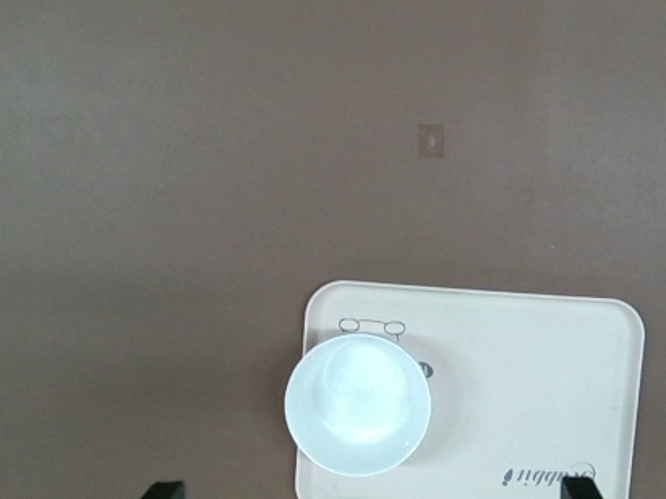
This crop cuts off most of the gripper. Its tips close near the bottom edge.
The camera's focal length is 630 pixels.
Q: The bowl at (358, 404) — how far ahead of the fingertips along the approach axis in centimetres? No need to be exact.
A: 38
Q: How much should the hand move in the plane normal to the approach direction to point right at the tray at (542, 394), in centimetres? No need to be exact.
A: 12 right and 10 down
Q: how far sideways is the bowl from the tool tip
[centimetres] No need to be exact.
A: 4 left
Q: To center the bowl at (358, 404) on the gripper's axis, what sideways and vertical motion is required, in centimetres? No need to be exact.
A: 4 left and 10 down
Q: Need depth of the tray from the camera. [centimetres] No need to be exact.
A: 57
